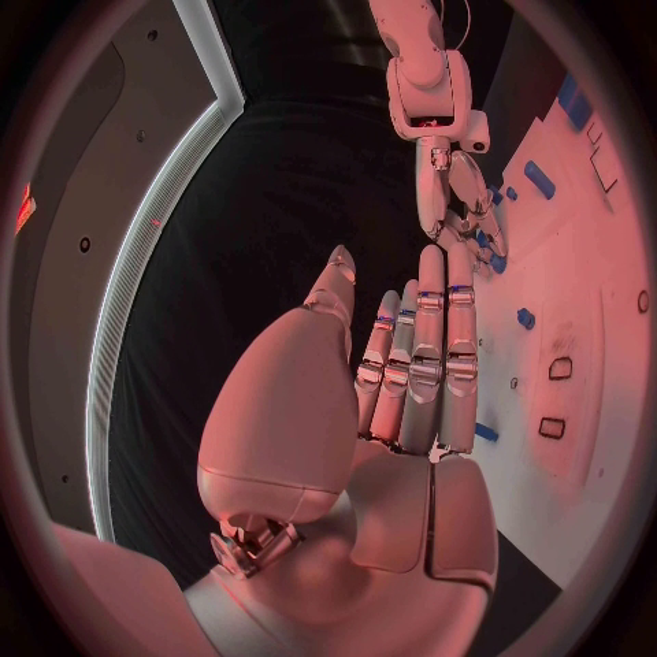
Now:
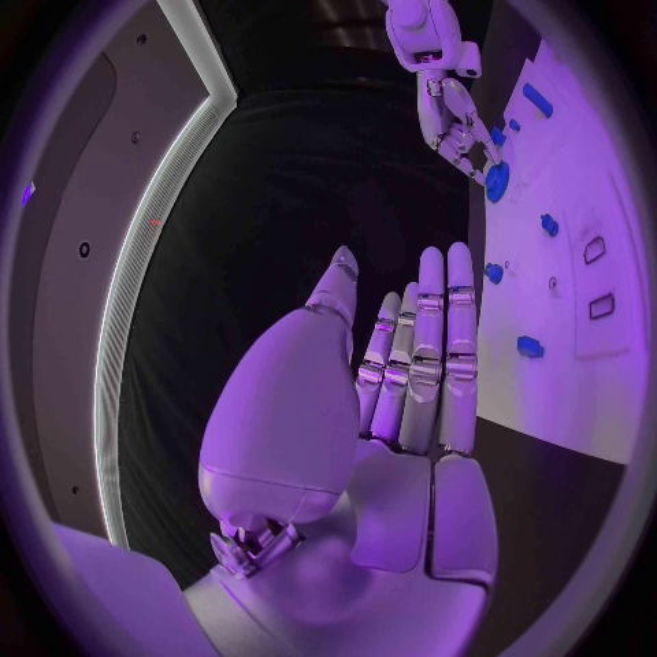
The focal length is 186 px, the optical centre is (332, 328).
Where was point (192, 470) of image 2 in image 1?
[180, 470]
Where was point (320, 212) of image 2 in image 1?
[317, 235]
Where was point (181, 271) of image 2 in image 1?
[178, 274]
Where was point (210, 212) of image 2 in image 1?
[209, 219]
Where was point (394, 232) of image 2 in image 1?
[387, 262]
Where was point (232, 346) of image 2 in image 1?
[224, 357]
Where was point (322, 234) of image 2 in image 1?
[316, 258]
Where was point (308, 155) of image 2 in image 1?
[309, 173]
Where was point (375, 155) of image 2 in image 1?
[375, 181]
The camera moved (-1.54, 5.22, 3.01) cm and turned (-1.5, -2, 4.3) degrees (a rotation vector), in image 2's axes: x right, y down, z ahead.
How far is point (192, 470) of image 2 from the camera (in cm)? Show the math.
Match in image 1: (180, 470)
Lens distortion: too large to triangulate
Estimated depth ≈ 59.3 cm
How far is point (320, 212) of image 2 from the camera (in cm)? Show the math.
Match in image 1: (317, 235)
Lens distortion: too large to triangulate
Estimated depth ≈ 68.6 cm
